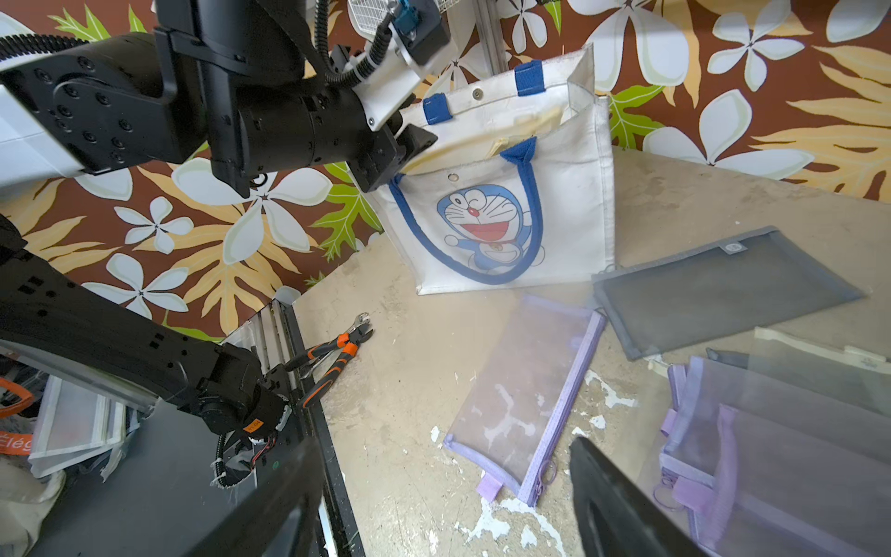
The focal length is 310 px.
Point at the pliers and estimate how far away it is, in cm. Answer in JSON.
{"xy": [360, 331], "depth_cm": 54.8}
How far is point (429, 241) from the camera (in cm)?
42.8
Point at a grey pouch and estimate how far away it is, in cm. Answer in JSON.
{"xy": [747, 281], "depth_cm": 36.8}
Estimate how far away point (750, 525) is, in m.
0.224
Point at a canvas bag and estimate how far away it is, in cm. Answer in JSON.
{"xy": [496, 213], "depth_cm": 39.6}
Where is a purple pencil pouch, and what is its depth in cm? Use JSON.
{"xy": [508, 424], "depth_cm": 37.1}
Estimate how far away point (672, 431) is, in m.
0.281
